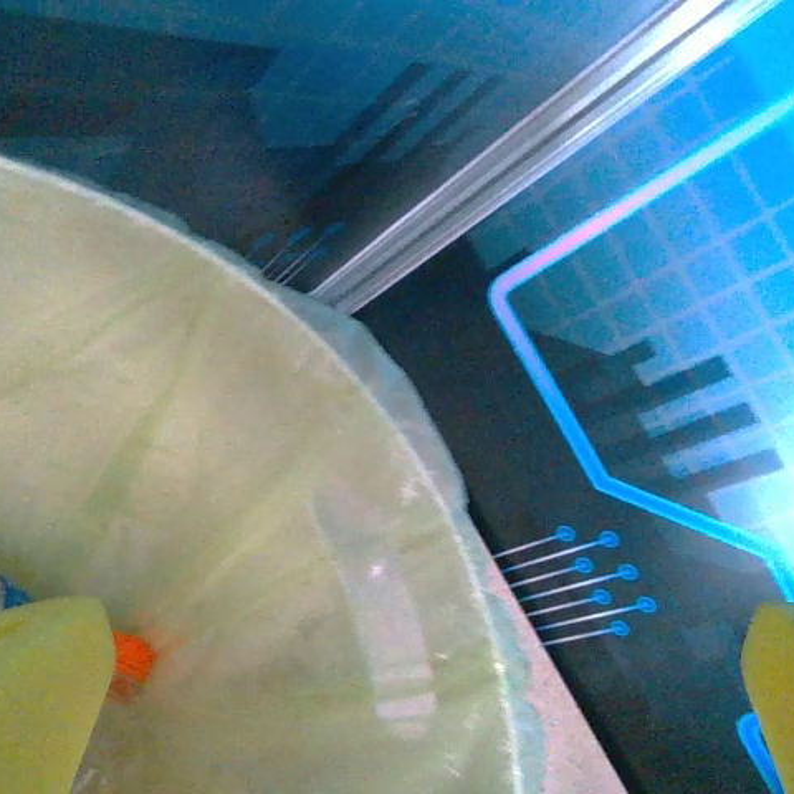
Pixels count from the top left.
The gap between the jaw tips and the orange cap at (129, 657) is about 25 cm.
